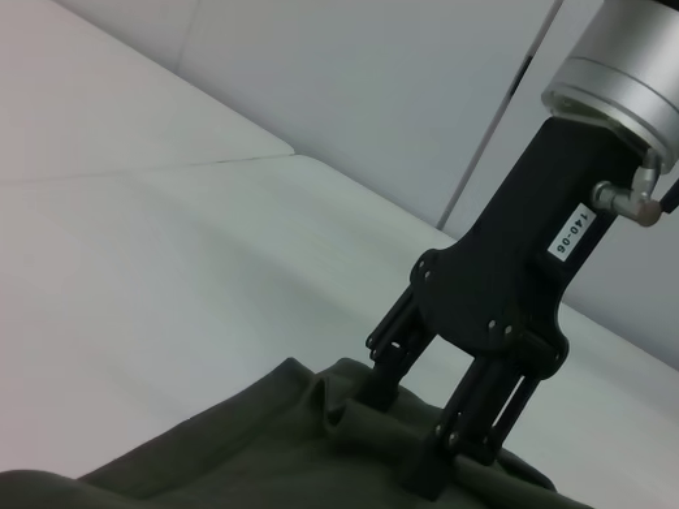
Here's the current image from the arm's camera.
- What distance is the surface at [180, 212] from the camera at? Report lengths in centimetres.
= 59.9
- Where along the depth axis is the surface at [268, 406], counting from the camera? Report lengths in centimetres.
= 41.4
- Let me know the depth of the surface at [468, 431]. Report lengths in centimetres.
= 32.9
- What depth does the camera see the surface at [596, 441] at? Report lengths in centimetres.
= 55.2
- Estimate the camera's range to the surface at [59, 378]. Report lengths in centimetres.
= 36.7
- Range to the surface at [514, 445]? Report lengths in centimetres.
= 49.4
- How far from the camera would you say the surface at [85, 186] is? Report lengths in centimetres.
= 56.5
